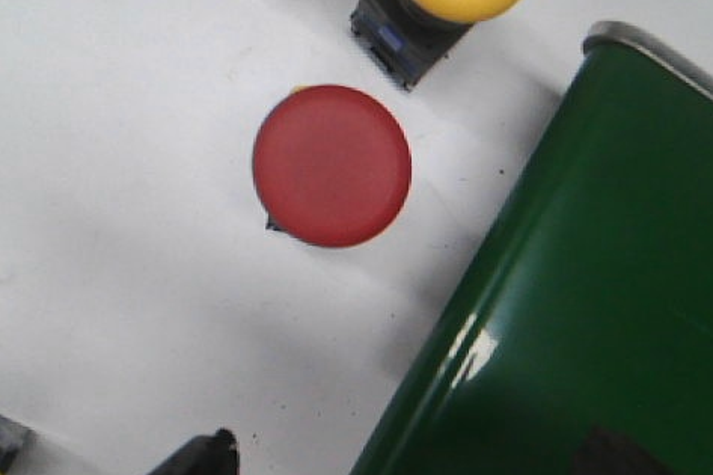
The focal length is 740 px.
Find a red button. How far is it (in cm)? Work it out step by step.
Position in the image: (333, 159)
Edges: (332, 86), (332, 246)
Apparent size = 246 - 86 = 160 px
Physical size ~ 3.8 cm
Distance from the camera = focal length * physical size / apparent size = 740 * 3.8 / 160 = 17.6 cm
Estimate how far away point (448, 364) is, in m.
0.192
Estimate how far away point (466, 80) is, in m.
0.257
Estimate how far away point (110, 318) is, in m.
0.243
